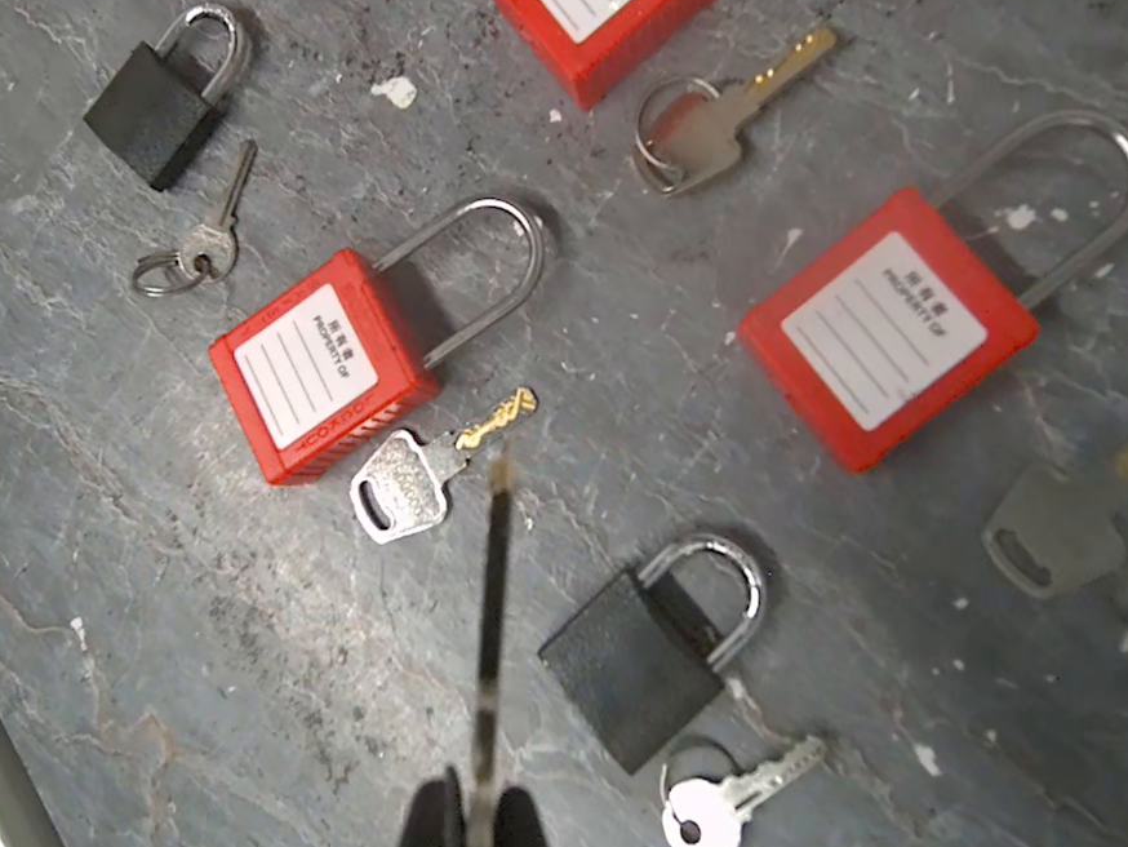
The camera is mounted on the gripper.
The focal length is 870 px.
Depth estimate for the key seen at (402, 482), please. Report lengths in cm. I'd say 22.3cm.
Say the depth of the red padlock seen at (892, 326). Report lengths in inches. About 7.1in.
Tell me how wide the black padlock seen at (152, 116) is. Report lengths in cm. About 3.2cm, judging by the image.
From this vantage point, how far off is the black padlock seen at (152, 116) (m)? That's 0.245m.
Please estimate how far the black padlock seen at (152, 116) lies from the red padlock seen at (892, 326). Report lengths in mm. It's about 196mm.
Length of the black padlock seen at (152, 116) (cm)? I'd say 5.2cm.
